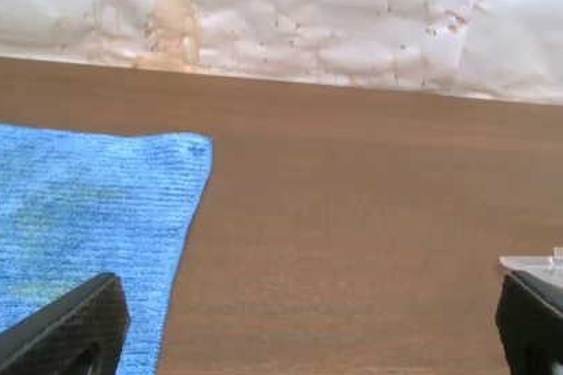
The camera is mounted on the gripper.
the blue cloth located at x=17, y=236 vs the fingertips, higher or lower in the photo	higher
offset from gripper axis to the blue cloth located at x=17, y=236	left: 21.5 cm, then down: 13.1 cm
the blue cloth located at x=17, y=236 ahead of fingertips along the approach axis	16.6 cm
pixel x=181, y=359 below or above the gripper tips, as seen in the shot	below
